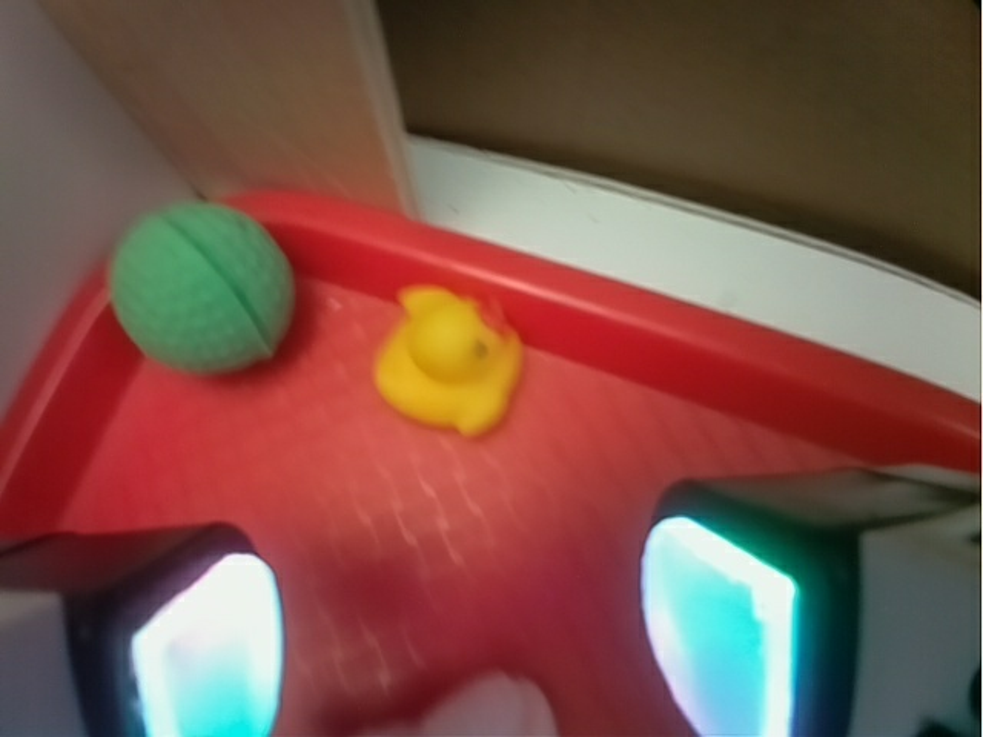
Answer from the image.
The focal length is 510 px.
the yellow duck at <449, 360> depth estimate = 10.6 centimetres.
object width the green knitted ball at <201, 286> = 4.0 centimetres.
